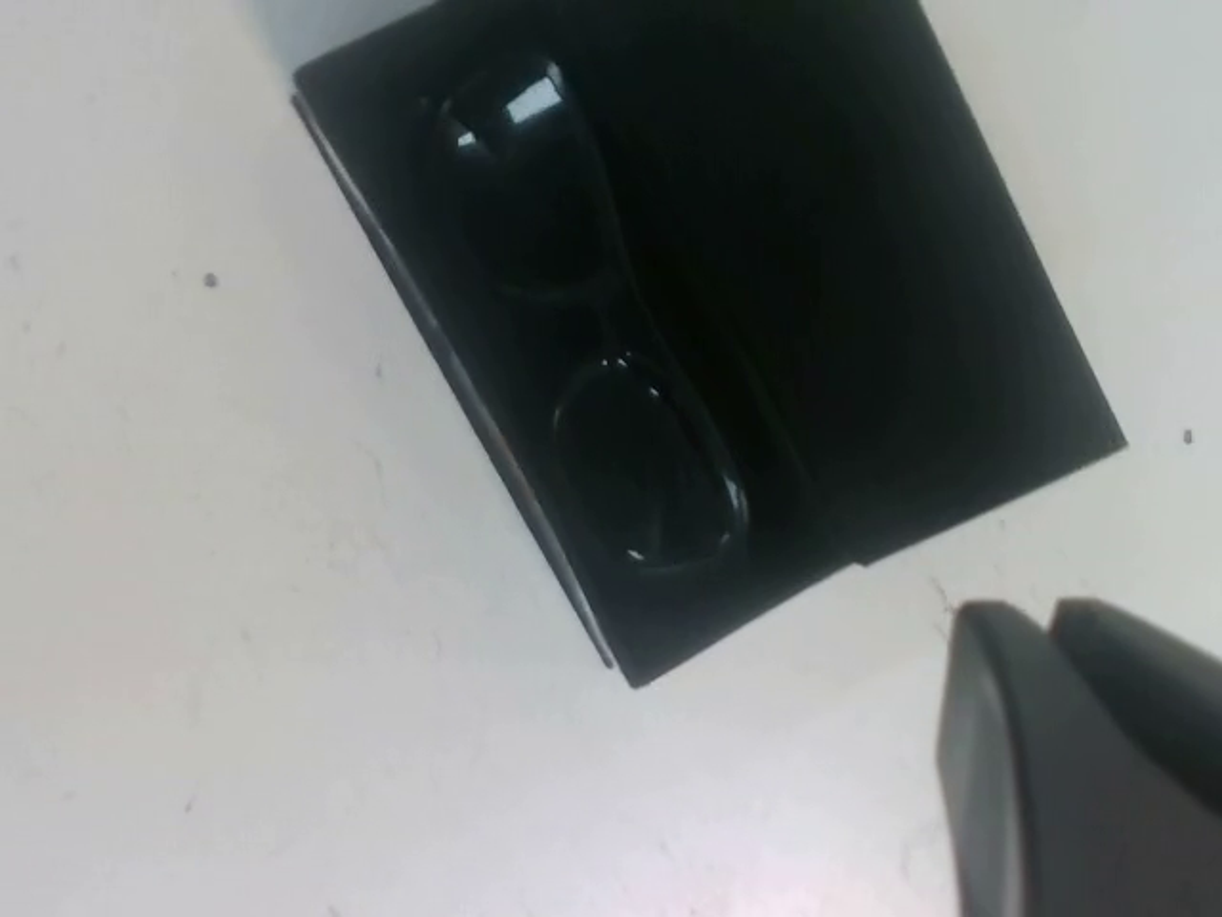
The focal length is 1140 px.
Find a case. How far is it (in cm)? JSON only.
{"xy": [860, 287], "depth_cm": 27.1}
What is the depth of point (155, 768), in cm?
29.5
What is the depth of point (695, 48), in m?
0.27
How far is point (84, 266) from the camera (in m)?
0.29
